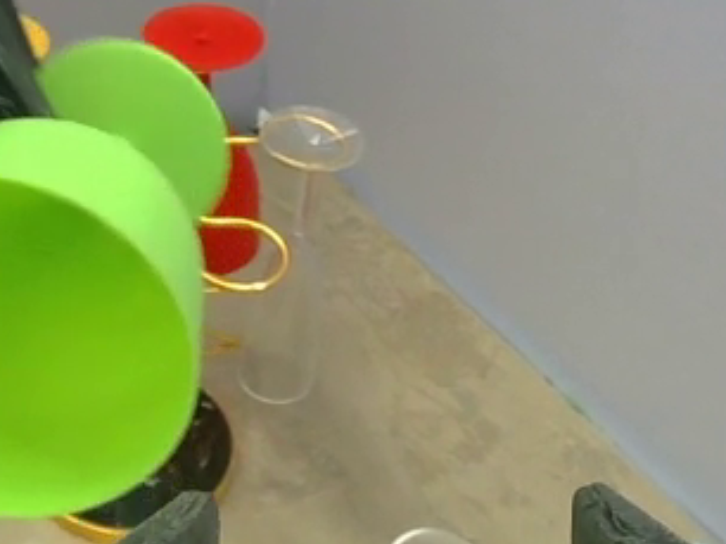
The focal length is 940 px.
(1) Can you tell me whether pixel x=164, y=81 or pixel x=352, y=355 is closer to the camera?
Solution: pixel x=164, y=81
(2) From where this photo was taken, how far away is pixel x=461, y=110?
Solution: approximately 86.0 cm
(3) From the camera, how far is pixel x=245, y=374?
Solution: approximately 80.4 cm
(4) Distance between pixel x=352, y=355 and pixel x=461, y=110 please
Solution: approximately 24.0 cm
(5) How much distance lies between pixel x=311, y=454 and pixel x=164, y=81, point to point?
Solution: approximately 46.9 cm
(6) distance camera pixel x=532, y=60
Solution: approximately 77.9 cm
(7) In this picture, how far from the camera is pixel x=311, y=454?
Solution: approximately 75.9 cm
